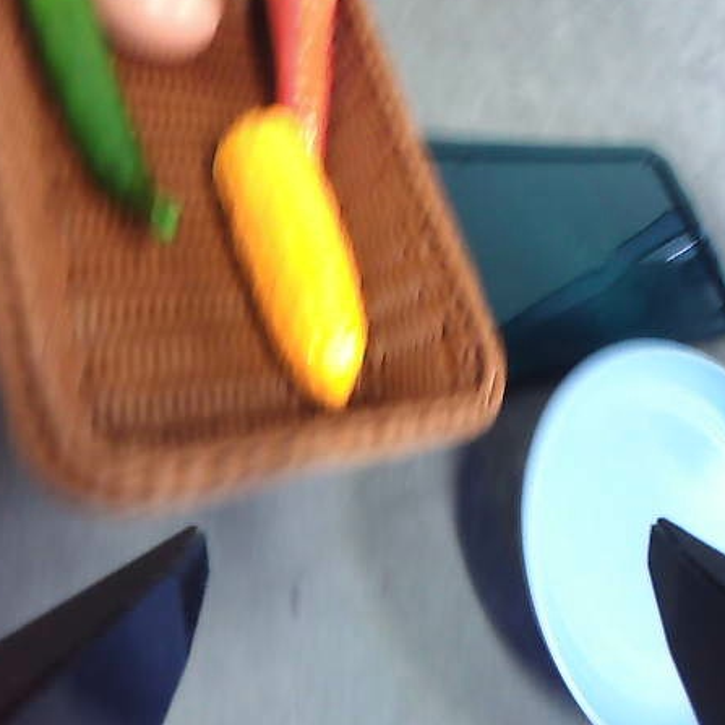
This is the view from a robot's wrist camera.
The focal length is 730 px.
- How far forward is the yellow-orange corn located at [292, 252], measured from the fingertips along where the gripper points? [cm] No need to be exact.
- About 22 centimeters along the axis.
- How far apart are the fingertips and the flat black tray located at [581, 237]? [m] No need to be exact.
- I estimate 0.41 meters.
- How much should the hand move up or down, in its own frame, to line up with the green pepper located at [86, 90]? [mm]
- Shift 71 millimeters up.
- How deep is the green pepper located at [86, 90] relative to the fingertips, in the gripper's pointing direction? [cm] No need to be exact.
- Around 24 centimeters forward.
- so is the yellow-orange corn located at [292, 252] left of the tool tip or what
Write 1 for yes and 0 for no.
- 1
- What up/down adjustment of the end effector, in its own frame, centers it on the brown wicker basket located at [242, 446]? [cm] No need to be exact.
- Move 5 centimeters down.
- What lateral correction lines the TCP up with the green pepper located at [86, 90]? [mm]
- Looks like 151 millimeters left.
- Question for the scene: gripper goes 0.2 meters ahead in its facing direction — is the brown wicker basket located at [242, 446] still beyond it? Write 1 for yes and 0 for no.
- 0
